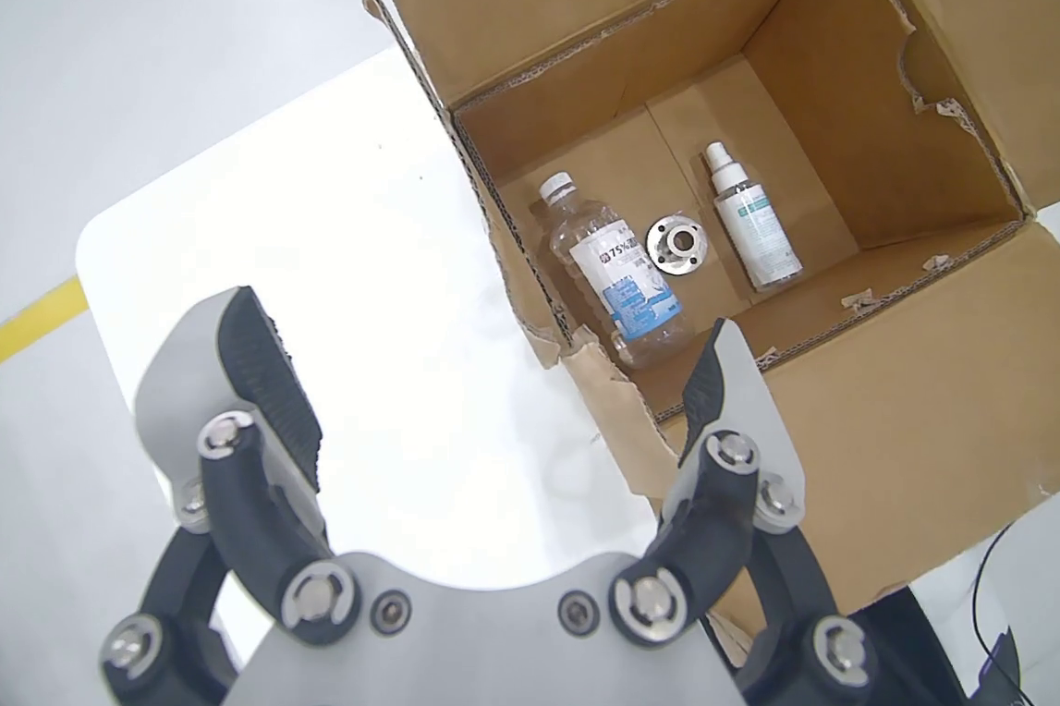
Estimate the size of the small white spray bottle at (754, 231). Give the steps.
Actual span: about 13.9 cm
Opposite edges: (711, 143), (780, 282)
Span in pixels = sqrt((780 - 711)^2 + (282 - 143)^2) = 155 px
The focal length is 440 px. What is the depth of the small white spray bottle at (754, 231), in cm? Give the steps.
Depth = focal length * actual span / span in pixels = 440 * 13.9 / 155 = 39.5 cm
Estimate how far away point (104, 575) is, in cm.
108.8
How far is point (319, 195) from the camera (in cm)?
45.6
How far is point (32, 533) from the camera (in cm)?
110.8
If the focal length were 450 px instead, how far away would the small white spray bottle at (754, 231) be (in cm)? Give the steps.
Depth = focal length * actual span / span in pixels = 450 * 13.9 / 155 = 40.4 cm
